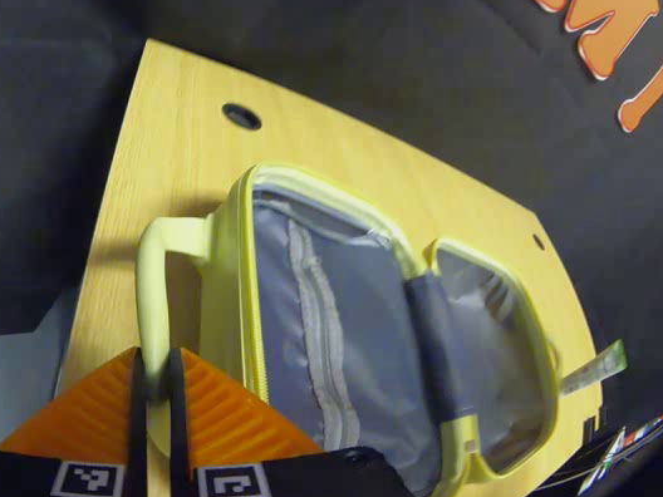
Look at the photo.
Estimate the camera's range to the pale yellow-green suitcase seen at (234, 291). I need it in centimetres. Looks like 22.0 cm.
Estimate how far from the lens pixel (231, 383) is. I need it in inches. It's 4.9 in away.
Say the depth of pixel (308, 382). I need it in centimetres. About 26.5 cm.
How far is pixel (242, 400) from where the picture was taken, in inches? About 4.5 in from the camera.
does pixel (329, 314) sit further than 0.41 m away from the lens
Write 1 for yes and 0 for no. 0
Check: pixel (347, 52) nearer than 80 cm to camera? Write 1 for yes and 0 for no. 1
